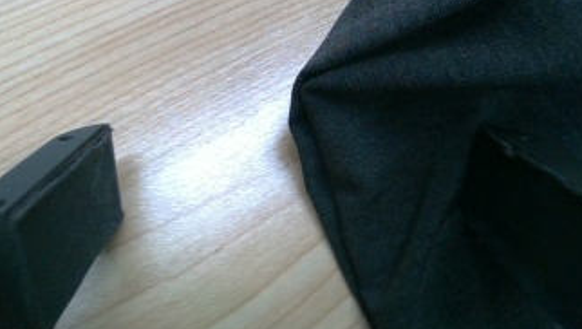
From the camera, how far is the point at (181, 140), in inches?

Approximately 4.1 in

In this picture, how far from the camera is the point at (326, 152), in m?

Approximately 0.095 m

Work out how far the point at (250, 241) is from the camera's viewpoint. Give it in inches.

Approximately 4.0 in

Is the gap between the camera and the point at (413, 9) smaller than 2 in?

Nope

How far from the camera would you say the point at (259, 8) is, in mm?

Approximately 120 mm

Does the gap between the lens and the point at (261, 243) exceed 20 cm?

Nope

